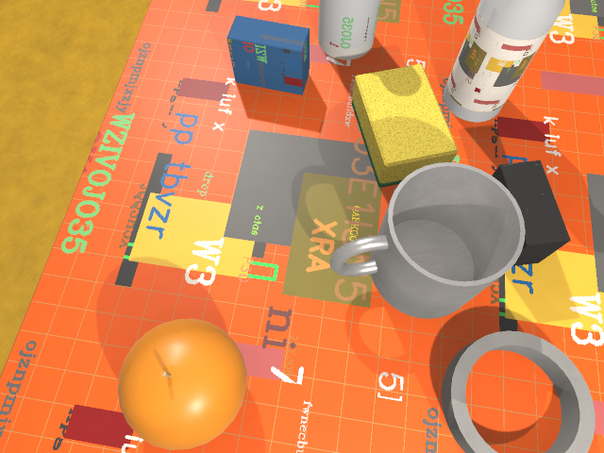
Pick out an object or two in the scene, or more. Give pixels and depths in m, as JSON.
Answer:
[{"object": "sponge", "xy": [400, 123], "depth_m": 0.387}, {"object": "mug", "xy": [441, 238], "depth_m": 0.383}]

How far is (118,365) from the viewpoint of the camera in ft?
1.14

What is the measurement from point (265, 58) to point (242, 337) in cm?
24.3

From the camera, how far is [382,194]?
0.40 metres

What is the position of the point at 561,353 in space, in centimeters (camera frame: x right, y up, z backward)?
(18.3, -9.0, -32.6)

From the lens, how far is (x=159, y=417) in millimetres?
268

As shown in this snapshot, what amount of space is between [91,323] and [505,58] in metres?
0.38

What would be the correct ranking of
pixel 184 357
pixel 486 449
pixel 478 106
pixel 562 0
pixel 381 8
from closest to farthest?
pixel 184 357
pixel 486 449
pixel 562 0
pixel 478 106
pixel 381 8

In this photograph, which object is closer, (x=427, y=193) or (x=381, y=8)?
(x=427, y=193)

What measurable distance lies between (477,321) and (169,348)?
23.1cm

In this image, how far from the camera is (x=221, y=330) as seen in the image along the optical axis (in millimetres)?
310

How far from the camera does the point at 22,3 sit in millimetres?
1623

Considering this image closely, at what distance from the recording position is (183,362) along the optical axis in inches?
10.85

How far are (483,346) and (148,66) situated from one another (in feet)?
1.31

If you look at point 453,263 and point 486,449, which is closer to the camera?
point 486,449

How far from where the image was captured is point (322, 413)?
33.3 cm

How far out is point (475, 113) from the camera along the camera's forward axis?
0.42 m

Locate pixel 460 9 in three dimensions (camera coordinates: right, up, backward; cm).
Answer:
(16.9, 23.1, -49.1)
